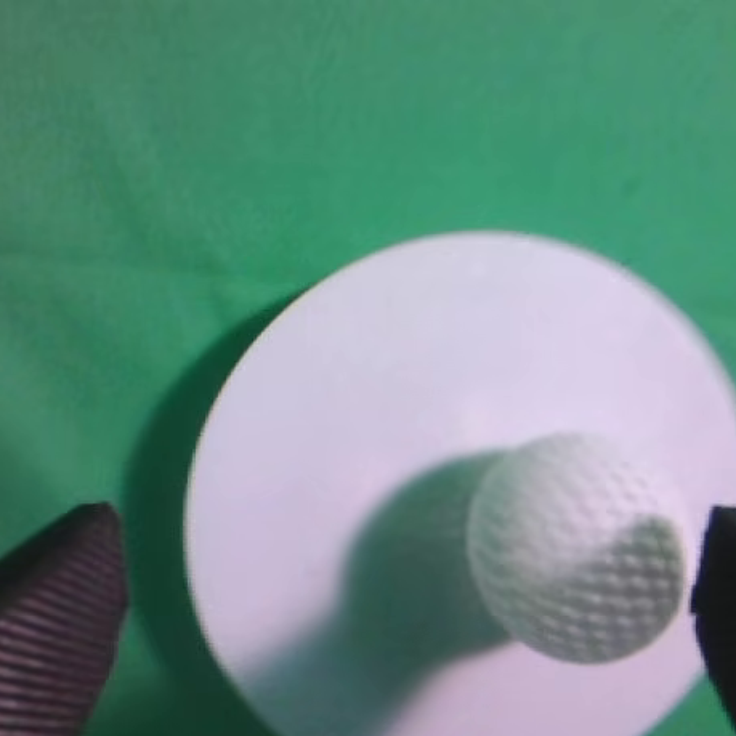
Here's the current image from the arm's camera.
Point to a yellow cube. no yellow cube in this image
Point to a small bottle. not in frame
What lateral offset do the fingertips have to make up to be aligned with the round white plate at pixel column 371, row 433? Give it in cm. left by 0.9 cm
